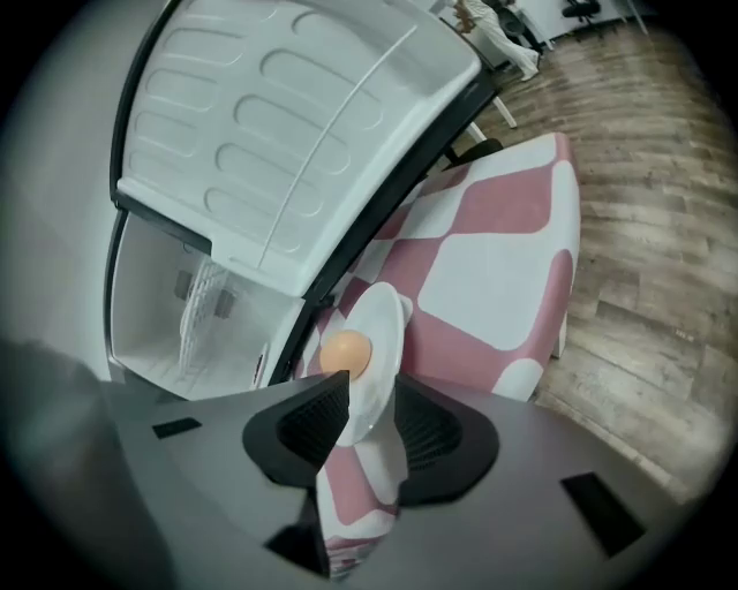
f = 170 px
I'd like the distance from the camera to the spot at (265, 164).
In camera coordinates, the spot at (265, 164) has a depth of 6.4 in.

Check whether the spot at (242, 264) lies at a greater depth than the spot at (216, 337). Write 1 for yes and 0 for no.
0

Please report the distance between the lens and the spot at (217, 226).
Relative to the camera, the spot at (217, 226) sits at a depth of 7.4 in.

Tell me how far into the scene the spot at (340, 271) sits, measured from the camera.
The spot at (340, 271) is at a depth of 9.7 in.

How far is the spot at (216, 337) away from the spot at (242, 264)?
The real-world distance between the spot at (216, 337) and the spot at (242, 264) is approximately 18.3 in.

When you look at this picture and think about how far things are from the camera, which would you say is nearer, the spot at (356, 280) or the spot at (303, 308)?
Depth-wise, of the spot at (356, 280) and the spot at (303, 308), the nearer is the spot at (356, 280).

